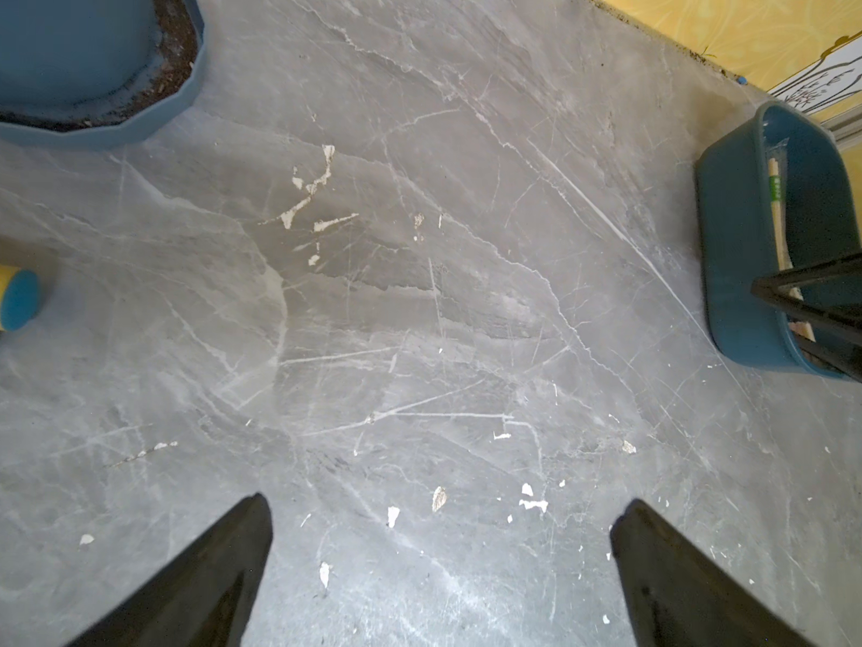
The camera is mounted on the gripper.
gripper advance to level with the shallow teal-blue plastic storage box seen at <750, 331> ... 21 cm
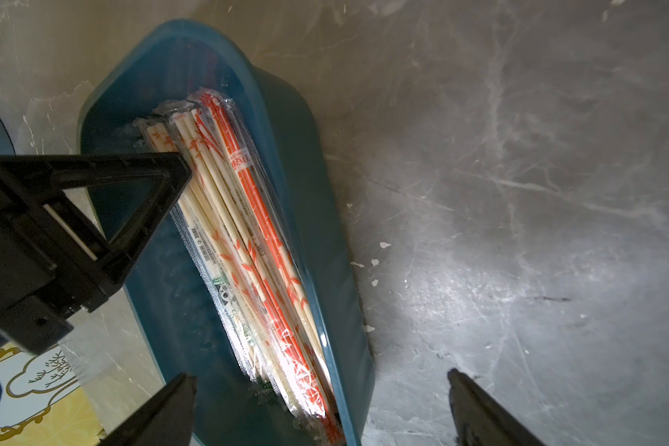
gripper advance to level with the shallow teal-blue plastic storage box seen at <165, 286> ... 11 cm
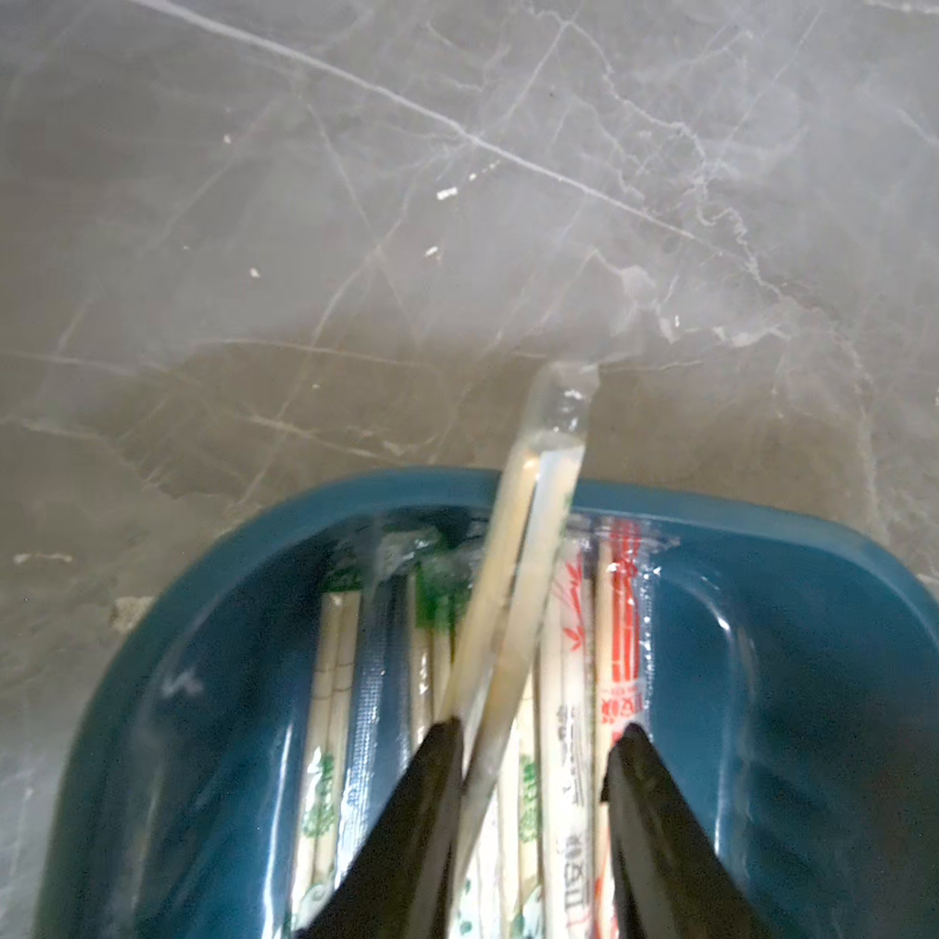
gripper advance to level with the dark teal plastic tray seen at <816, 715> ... 3 cm
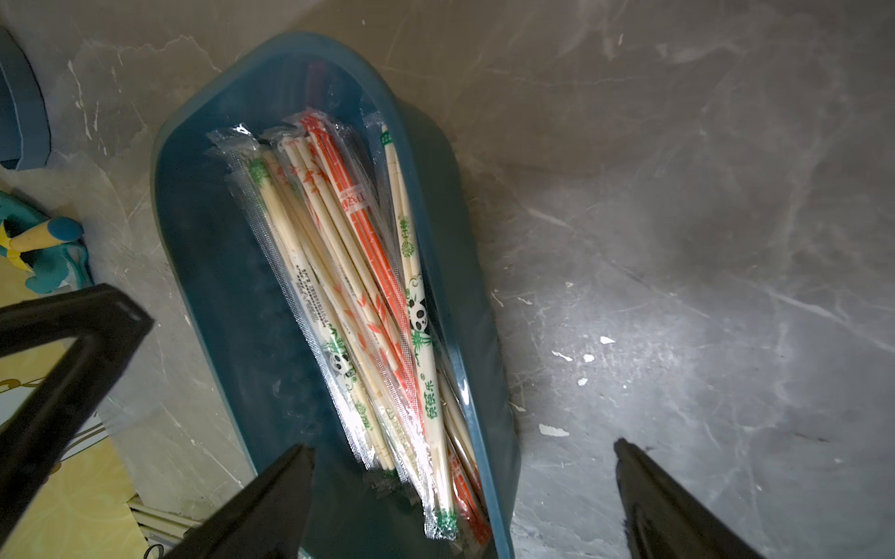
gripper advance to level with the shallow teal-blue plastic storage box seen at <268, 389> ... 8 cm
